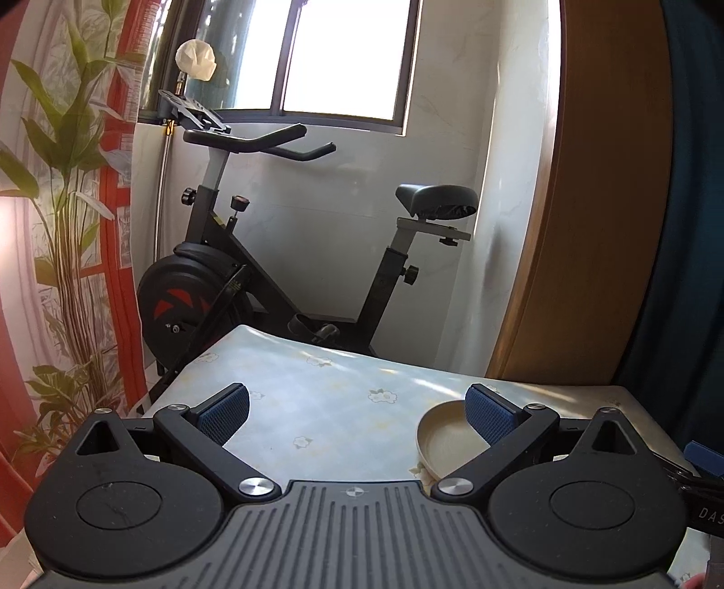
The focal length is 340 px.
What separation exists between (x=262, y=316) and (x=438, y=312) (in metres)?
0.631

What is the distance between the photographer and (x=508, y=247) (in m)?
0.711

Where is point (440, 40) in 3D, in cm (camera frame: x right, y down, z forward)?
(29.5, -93.9, 88.9)

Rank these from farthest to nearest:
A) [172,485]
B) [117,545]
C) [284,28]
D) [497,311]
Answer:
1. [284,28]
2. [497,311]
3. [172,485]
4. [117,545]

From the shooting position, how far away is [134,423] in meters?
0.083

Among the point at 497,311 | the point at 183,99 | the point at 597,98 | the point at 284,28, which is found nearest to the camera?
the point at 597,98

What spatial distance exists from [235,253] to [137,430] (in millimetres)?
931

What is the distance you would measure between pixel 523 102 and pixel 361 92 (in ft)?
2.248

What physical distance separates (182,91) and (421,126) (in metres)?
0.996

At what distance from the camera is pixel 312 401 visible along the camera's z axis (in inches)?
19.11

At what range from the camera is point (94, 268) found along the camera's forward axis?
0.561 meters

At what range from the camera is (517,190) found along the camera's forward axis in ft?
2.248

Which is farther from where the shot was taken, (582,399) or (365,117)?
(365,117)

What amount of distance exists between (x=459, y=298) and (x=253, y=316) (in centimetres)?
67.5

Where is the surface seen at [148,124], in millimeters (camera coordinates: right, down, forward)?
(-779, -682, 954)

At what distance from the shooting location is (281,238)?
120.2cm

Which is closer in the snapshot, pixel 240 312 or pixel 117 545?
pixel 117 545

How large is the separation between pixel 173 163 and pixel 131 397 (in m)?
0.899

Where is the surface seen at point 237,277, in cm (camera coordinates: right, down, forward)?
(-34.3, -8.6, 93.5)

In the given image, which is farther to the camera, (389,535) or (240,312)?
(240,312)

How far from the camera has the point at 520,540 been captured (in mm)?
42

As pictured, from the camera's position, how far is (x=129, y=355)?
71.3cm

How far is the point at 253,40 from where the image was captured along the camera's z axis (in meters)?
1.041
